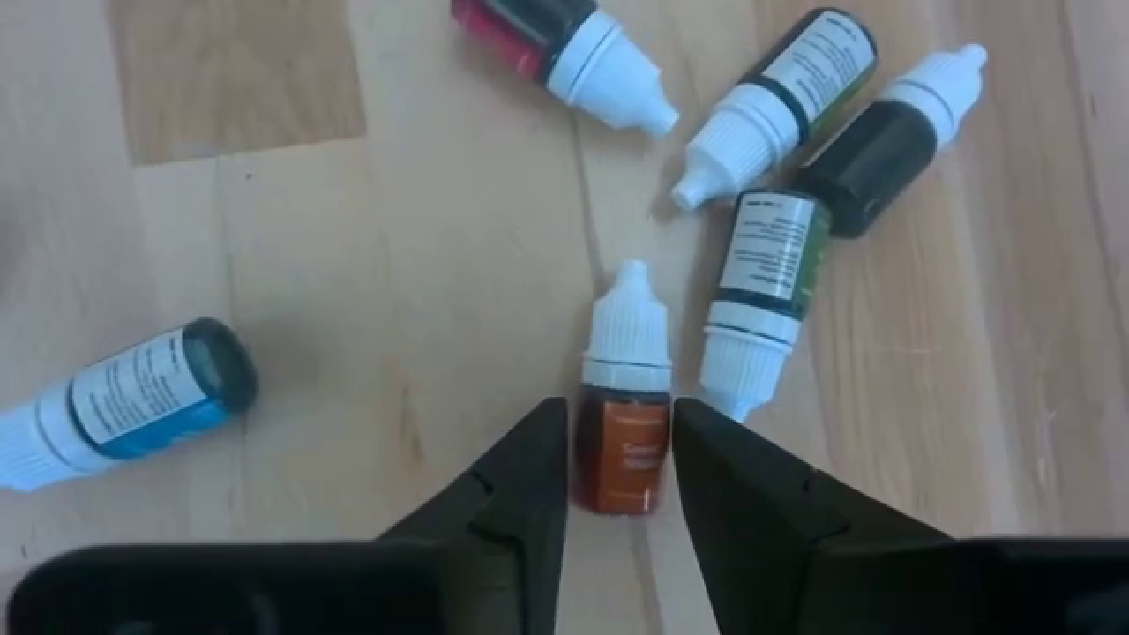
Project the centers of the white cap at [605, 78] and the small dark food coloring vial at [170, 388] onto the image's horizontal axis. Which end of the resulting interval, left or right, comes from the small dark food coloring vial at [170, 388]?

Left

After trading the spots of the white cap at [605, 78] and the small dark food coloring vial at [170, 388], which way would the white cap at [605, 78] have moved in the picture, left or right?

Left

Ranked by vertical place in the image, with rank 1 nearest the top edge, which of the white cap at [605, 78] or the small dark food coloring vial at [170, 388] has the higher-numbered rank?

The small dark food coloring vial

